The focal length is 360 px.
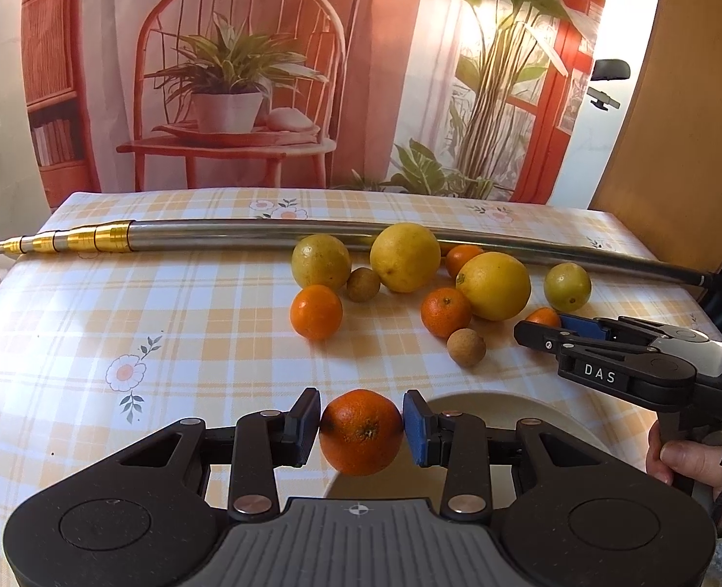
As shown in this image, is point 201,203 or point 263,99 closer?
point 201,203

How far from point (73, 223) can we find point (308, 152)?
0.47 m

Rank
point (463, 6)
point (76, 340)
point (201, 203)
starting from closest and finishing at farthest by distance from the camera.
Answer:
1. point (76, 340)
2. point (201, 203)
3. point (463, 6)

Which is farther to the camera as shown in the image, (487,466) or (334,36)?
(334,36)

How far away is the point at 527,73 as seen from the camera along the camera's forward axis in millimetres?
565

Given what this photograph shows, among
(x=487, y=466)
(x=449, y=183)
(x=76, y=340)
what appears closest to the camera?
(x=487, y=466)

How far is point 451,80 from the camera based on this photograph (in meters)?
0.59

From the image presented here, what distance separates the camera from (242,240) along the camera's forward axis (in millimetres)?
306

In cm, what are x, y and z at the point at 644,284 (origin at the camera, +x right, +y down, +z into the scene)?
(38.7, -1.8, 38.6)

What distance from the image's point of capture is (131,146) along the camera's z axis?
60.9 cm

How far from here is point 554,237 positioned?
1.421 ft

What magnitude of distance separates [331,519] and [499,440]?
0.06 meters

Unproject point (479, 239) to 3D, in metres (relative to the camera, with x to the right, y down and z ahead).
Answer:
(0.114, -0.053, 0.337)

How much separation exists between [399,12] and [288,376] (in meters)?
0.62

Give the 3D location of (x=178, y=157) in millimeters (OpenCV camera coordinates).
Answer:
(-376, -285, 651)

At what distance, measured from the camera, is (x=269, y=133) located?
0.64 meters

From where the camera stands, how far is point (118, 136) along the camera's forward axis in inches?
23.09

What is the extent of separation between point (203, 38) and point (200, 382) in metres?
0.62

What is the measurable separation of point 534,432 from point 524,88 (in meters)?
0.73

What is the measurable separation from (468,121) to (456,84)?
82mm

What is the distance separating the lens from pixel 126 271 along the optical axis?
0.28 m

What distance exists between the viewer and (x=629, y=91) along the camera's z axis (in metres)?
0.66
